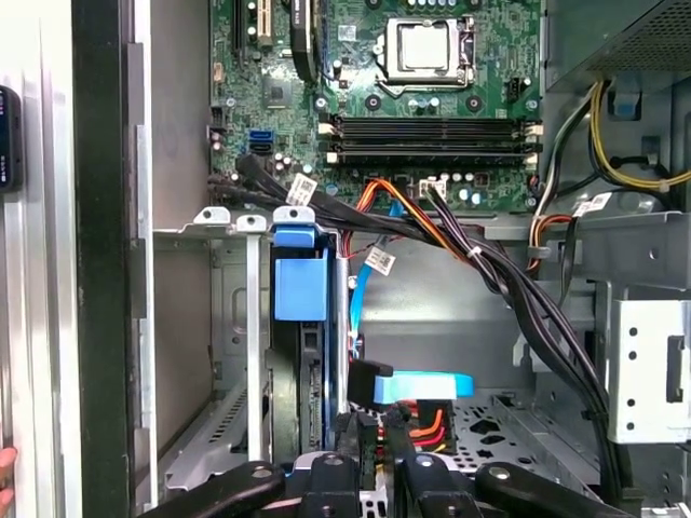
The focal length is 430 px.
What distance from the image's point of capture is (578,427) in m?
0.270

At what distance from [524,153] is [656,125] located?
12.8 centimetres

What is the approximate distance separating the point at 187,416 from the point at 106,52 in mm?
198

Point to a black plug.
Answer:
(369, 383)

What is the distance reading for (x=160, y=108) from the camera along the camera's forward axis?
0.222m

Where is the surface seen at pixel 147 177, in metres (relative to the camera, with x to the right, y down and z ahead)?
(-0.077, -0.034, 0.165)

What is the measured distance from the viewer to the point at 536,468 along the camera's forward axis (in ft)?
0.769

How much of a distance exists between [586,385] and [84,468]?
8.92 inches

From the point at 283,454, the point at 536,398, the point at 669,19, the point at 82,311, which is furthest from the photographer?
the point at 536,398

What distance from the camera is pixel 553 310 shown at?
239 mm

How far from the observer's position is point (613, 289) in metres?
0.232

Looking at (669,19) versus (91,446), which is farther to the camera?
(669,19)

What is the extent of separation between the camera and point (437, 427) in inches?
7.14

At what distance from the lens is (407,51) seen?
0.311 meters

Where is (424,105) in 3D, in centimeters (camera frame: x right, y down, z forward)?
(5.7, -11.5, 30.8)

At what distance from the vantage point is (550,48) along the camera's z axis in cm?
32.0

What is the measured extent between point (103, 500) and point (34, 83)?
0.322 meters

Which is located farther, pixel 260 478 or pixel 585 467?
pixel 585 467
